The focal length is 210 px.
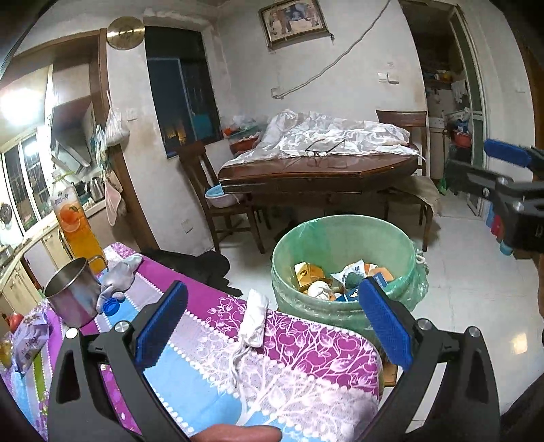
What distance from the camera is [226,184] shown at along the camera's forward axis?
2.987 ft

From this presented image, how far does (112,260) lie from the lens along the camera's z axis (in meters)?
0.459

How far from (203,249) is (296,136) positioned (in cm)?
124.8

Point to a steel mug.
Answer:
(73, 291)

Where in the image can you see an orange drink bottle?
[73, 223]

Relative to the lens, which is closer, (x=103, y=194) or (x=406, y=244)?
(x=406, y=244)

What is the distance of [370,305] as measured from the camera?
92 mm

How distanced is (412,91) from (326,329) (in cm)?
198.9

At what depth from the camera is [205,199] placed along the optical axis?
5.112 feet

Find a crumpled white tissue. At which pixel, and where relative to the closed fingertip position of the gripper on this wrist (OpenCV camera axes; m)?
(256, 318), offset (-0.021, 0.077, 0.100)

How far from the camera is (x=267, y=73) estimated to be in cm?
168.3

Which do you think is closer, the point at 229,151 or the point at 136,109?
the point at 136,109

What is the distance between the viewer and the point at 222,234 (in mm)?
1957

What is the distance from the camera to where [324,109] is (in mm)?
1660

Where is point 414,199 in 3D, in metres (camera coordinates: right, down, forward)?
(0.886, -0.161, 1.099)

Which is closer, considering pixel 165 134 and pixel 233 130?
pixel 165 134

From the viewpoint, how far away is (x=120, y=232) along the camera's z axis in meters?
1.314

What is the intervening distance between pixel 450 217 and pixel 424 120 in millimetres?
950

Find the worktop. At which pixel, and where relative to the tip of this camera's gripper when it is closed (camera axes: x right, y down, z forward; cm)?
(190, 371), offset (-9.7, 13.5, 5.4)

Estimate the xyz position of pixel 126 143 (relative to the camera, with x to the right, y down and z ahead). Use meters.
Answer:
(-1.006, -0.554, 1.074)

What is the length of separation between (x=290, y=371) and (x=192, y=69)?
2353mm
